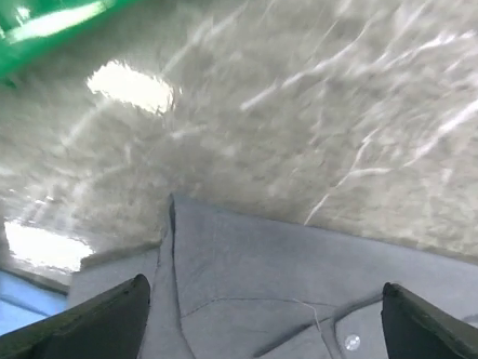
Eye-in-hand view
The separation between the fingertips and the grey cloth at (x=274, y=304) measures 14.0 cm.
